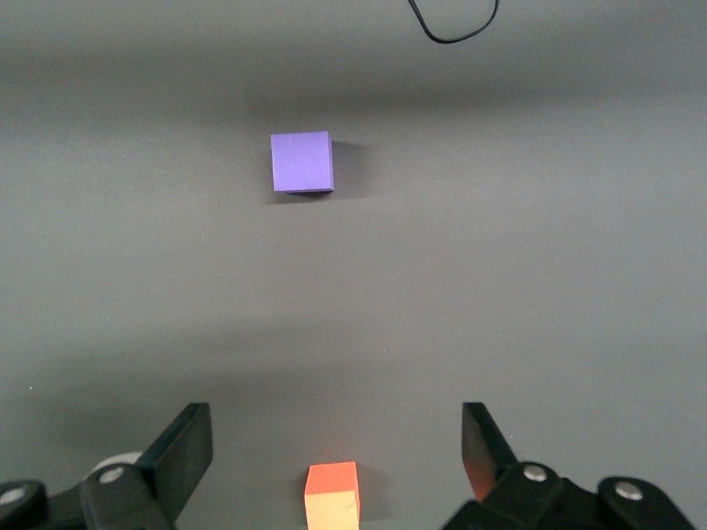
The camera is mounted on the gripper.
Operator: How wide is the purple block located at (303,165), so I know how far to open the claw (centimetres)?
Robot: Around 6.2 cm across.
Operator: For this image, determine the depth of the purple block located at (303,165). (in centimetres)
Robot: The purple block located at (303,165) sits about 45.3 cm away.
